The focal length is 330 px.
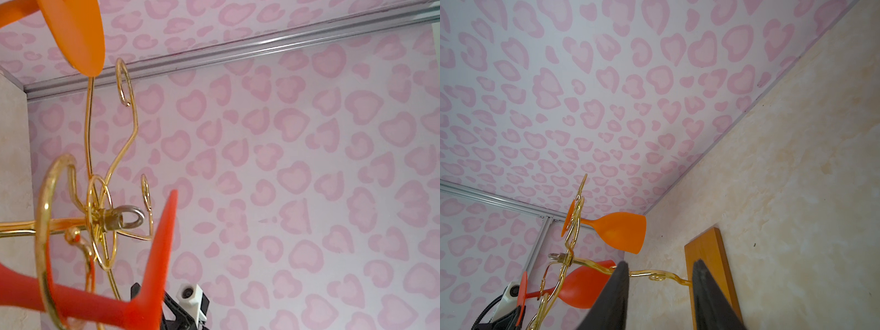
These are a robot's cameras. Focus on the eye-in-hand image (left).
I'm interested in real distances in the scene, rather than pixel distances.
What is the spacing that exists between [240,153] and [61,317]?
0.764 m

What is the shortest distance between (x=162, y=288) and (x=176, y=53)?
2.625 ft

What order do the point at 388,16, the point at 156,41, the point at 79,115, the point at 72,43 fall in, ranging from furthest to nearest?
the point at 388,16, the point at 79,115, the point at 156,41, the point at 72,43

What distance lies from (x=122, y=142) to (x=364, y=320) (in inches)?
25.98

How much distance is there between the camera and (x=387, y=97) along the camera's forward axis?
87.9 centimetres

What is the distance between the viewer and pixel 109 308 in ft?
0.273

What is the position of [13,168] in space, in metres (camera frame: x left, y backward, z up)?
(0.445, -0.639, -0.003)

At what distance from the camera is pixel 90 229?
0.189 metres

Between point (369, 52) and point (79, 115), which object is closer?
point (79, 115)

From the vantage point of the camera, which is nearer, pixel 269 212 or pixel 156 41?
pixel 156 41

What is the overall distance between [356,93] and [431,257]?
1.193 feet

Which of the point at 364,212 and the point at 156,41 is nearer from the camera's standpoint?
the point at 156,41

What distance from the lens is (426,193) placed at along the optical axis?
2.817 feet

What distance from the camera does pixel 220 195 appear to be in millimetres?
820

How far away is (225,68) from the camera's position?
2.825 ft

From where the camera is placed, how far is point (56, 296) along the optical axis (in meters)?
0.079

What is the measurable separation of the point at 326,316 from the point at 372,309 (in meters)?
0.092

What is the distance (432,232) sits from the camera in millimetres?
849

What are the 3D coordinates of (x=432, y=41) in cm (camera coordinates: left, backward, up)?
(-43.0, -90.1, 23.9)

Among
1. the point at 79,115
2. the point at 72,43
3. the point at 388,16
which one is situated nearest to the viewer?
the point at 72,43

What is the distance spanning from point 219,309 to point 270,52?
573 mm

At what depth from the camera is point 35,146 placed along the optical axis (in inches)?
31.23

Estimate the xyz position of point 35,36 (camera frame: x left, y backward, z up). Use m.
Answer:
(0.370, -0.624, 0.246)
